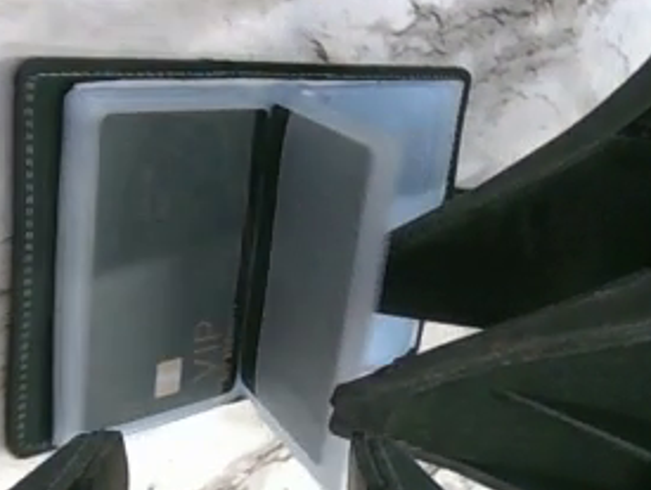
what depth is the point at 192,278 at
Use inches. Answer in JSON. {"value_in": 9.9}
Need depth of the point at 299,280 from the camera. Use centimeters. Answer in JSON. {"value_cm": 26.1}
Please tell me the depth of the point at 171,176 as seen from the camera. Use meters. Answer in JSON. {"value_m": 0.236}
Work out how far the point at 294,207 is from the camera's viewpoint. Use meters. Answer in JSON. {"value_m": 0.259}
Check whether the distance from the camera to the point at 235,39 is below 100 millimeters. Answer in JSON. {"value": false}
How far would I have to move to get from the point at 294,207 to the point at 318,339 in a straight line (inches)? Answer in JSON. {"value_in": 1.5}
